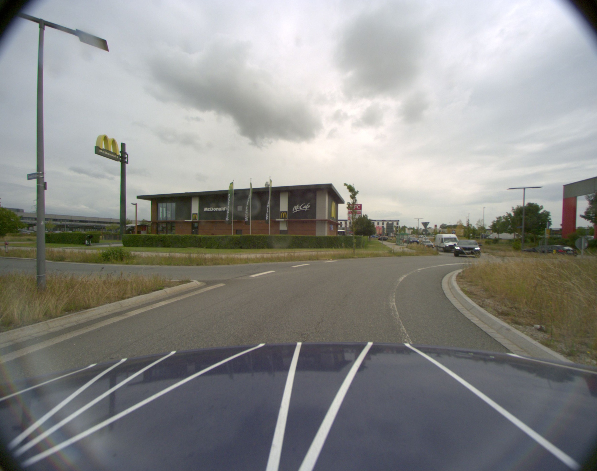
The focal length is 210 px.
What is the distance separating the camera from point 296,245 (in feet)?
82.0

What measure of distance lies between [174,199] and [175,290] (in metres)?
43.9

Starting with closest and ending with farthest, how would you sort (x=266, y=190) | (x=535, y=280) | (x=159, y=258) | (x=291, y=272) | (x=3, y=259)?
(x=535, y=280) < (x=291, y=272) < (x=159, y=258) < (x=3, y=259) < (x=266, y=190)

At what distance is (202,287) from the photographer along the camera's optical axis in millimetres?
6996

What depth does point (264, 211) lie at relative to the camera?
36.4 m

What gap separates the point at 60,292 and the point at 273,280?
5.86 metres

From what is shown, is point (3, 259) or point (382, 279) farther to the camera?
point (3, 259)

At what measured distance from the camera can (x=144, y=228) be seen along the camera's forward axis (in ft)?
154

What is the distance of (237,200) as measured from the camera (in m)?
38.1

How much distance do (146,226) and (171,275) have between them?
48.0 m

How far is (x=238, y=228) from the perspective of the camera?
3818 centimetres

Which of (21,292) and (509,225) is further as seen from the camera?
(509,225)

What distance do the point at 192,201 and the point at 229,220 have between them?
13611 millimetres

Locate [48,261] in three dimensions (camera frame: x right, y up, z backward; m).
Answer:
(-16.88, -1.56, -14.11)

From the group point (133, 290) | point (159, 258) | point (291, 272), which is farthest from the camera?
point (159, 258)

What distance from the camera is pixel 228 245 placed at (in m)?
22.3

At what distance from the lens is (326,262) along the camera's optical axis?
13580mm

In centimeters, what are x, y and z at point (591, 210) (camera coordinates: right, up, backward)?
(3744, 351, -2694)

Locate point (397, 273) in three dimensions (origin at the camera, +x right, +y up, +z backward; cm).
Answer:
(449, -161, -959)

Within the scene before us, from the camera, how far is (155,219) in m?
44.6

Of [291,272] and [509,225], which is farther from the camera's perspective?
[509,225]

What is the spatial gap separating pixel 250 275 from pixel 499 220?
6156 centimetres

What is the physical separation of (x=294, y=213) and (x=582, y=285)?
1173 inches
